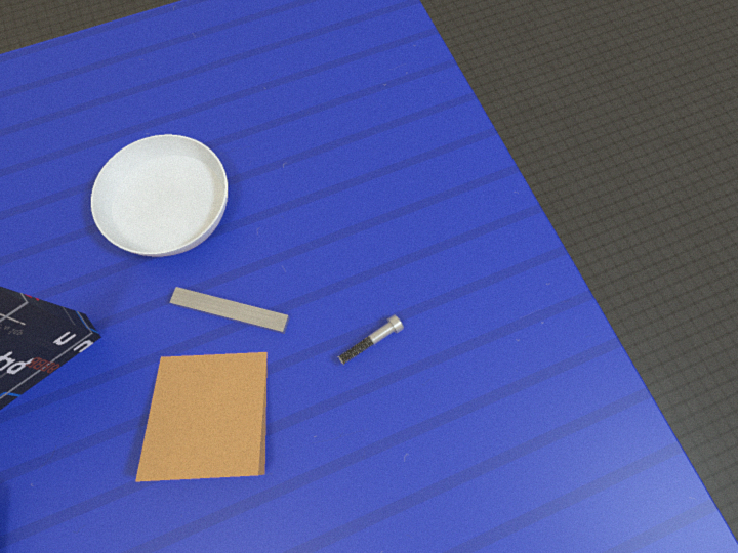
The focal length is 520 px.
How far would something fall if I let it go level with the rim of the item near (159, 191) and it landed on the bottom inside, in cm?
1.8
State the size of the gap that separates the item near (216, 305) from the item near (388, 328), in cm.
4.3
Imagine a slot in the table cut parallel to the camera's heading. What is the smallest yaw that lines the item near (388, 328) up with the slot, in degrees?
55
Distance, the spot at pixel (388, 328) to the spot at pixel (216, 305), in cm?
12.6
